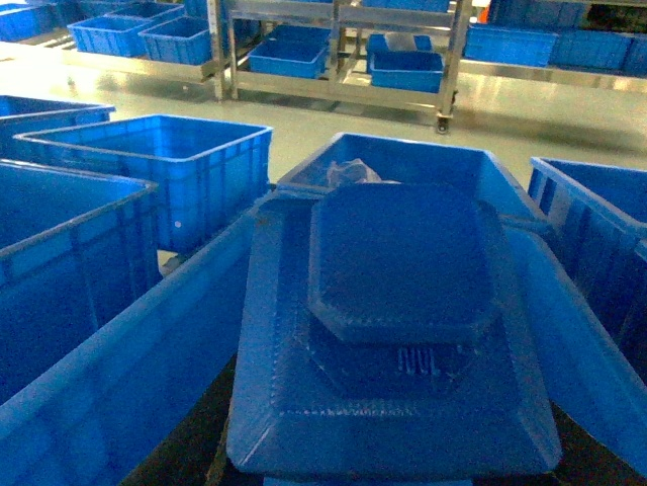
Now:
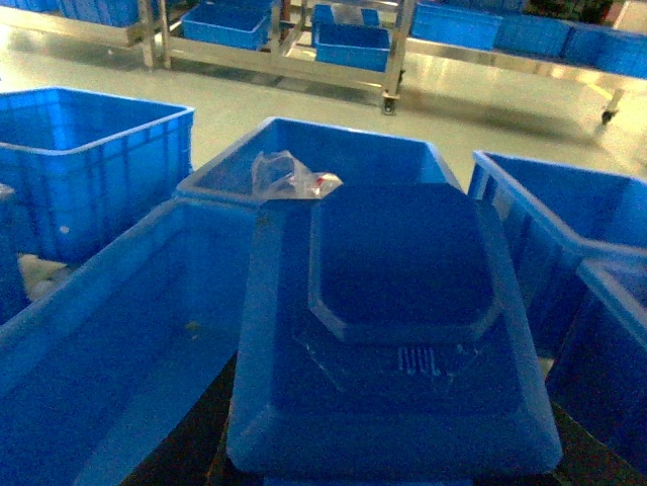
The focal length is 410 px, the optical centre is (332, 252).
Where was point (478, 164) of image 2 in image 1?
[536, 168]
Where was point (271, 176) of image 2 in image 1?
[342, 183]
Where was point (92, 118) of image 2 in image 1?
[186, 139]
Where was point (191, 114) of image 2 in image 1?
[270, 133]
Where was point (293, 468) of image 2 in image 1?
on the gripper
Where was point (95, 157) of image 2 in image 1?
[203, 165]
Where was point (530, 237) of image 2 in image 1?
[590, 228]
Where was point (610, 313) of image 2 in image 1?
out of view
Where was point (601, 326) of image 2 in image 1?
out of view
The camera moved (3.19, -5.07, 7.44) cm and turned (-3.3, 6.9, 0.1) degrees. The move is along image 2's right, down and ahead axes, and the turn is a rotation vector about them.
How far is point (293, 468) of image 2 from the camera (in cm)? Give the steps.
In image 1: it moves with the camera, so can't triangulate
Depth ≈ 5.9 cm
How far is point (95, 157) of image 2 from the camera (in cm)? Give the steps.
In image 1: (203, 165)
Lens distortion: small
Corrected for the turn = (203, 165) rotated by (3.3, -6.9, -0.1) degrees = (144, 135)
Disparity in x = 144 − 95 = 49 px
Pixels from centre = 144 − 332 = -188 px
Depth = (focal length × move right − pixels from centre × move ahead) / disparity = (410 × 3.19 − (-188) × 7.44) / 49 = (1307.9 − (-1398.72)) / 49 = 2706.62 / 49 = 55.2 cm
